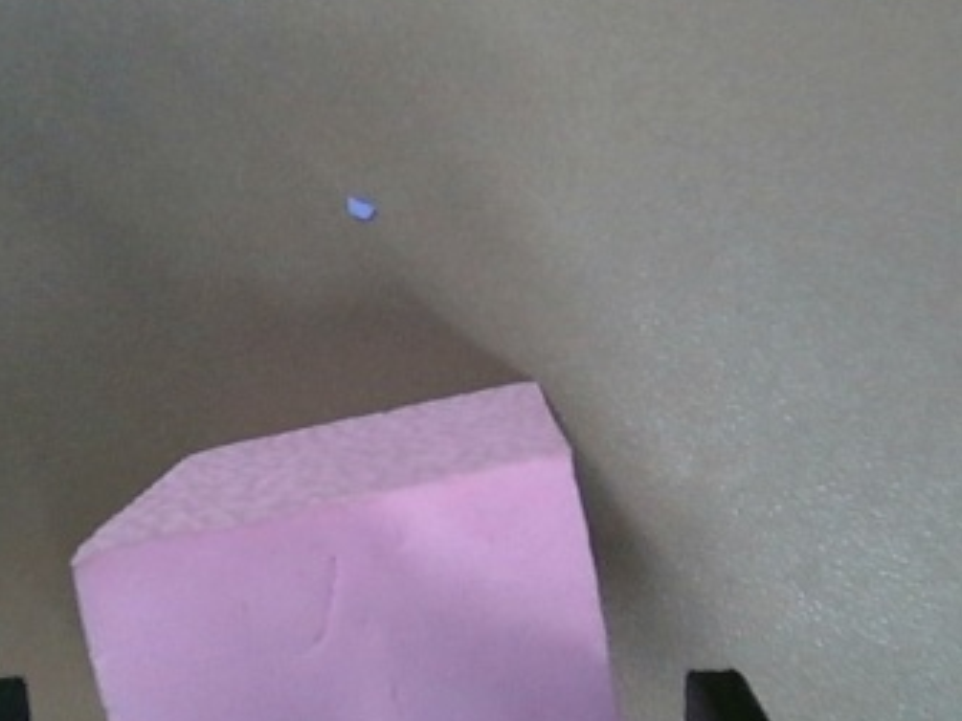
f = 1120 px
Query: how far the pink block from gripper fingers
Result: 0.040m
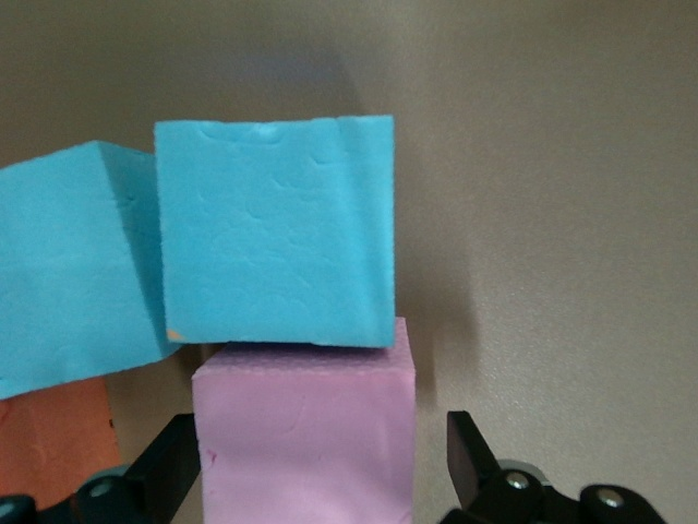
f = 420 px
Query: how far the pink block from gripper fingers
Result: 0.054m
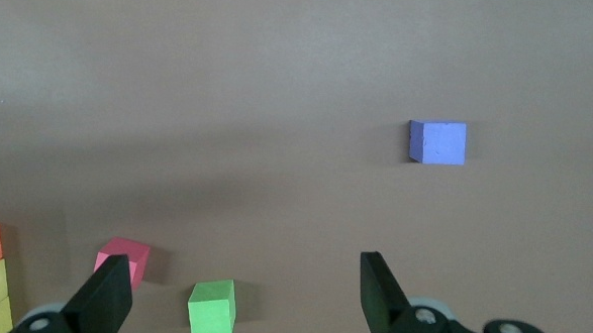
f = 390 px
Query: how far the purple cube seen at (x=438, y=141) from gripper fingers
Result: 0.446m
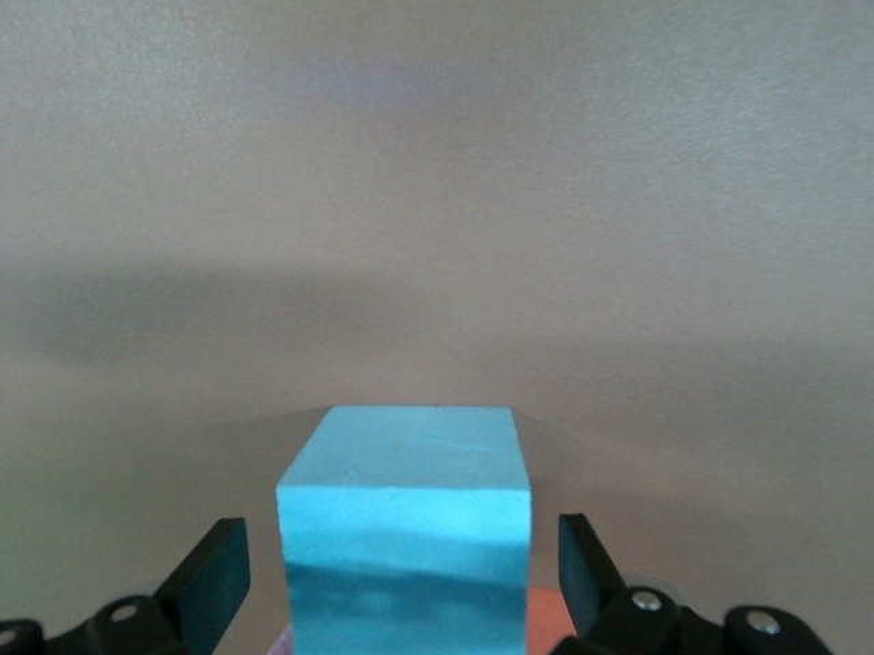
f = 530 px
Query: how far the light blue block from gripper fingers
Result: 0.043m
